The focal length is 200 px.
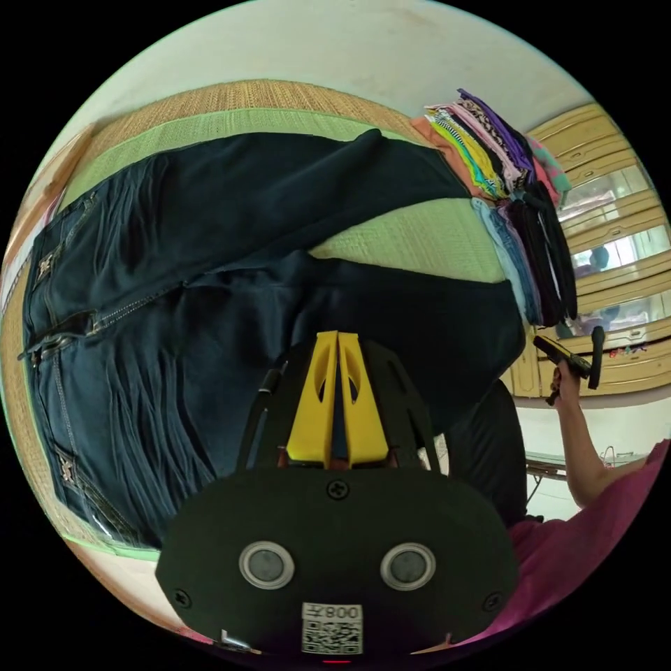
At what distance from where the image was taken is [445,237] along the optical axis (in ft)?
1.901

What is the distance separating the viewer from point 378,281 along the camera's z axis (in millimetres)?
416

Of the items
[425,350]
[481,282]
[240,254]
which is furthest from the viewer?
[481,282]

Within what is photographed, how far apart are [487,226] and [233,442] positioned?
53.05 inches

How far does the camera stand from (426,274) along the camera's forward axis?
0.503 m

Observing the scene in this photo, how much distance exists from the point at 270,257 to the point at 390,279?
10.43 inches

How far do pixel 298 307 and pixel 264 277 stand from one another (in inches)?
3.49

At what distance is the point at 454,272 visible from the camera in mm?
568

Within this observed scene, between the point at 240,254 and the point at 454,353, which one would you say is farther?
the point at 454,353

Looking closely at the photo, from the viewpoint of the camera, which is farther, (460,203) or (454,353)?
(460,203)

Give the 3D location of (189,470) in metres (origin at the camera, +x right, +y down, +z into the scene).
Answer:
(-0.292, 0.249, 0.266)

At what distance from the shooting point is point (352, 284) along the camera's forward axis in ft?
1.287

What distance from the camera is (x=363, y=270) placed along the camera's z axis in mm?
411

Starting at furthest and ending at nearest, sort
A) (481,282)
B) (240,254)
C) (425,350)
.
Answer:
1. (481,282)
2. (425,350)
3. (240,254)

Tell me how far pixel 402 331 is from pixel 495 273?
71.6cm

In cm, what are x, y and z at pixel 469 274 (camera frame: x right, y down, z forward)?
(47.8, -24.9, 60.6)

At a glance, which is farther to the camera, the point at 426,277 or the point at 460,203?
the point at 460,203

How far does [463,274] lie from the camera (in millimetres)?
589

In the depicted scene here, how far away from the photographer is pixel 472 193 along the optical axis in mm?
804

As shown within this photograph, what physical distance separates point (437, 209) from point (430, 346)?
555 mm

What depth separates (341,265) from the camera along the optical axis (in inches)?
15.67

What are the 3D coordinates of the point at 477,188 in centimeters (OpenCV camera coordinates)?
(82.3, -91.8, 77.8)

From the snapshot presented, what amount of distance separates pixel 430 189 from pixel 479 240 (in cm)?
32.8
